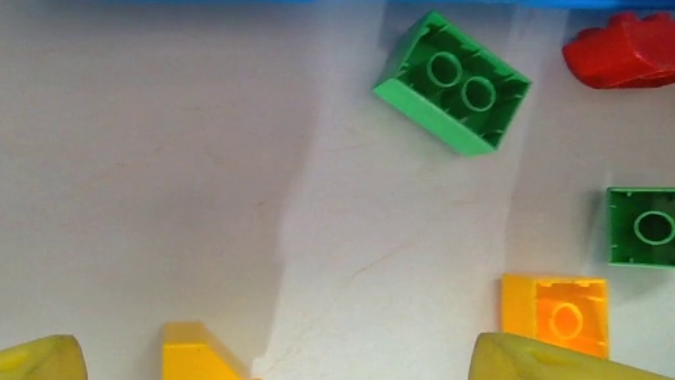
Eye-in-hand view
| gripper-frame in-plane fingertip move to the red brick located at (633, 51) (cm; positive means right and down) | +13.5, -2.9 |
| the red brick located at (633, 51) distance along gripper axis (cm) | 12.4 |
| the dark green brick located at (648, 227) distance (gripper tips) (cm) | 18.5 |
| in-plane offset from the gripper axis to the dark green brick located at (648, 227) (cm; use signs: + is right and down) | +14.9, +3.6 |
